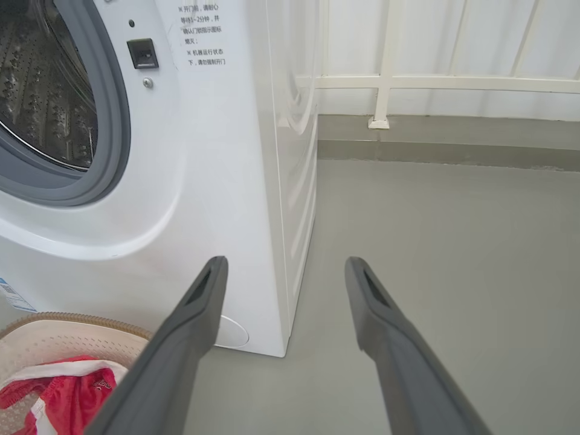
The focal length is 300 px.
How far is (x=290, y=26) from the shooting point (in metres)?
0.34

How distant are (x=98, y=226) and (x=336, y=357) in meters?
0.45

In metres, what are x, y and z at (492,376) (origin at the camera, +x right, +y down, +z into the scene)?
(0.344, 0.270, 0.486)

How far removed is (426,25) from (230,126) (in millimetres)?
1082

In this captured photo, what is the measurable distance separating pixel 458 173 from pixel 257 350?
0.91 meters

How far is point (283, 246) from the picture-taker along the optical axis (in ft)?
1.27

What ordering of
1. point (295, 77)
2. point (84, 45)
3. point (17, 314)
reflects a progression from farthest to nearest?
1. point (17, 314)
2. point (295, 77)
3. point (84, 45)

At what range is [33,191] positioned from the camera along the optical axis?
0.38m

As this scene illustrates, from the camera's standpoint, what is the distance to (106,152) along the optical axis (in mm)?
314

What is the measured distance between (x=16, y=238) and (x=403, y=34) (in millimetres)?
1221

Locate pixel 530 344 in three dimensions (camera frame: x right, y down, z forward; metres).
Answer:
(0.443, 0.233, 0.531)

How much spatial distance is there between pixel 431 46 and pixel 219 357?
3.857 feet

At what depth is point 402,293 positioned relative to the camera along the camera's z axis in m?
0.64

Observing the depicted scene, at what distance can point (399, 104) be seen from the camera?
4.124ft

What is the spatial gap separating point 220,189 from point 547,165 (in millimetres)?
1183

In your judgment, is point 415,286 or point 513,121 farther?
point 513,121

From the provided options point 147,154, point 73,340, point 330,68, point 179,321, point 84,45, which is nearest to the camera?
point 179,321

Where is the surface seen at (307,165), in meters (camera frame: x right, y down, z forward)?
(0.033, -0.101, 0.596)

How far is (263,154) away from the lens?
10.85 inches

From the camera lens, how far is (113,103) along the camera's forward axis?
281mm

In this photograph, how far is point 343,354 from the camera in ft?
1.73

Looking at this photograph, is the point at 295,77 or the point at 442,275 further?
the point at 442,275

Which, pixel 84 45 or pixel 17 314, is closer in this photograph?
pixel 84 45
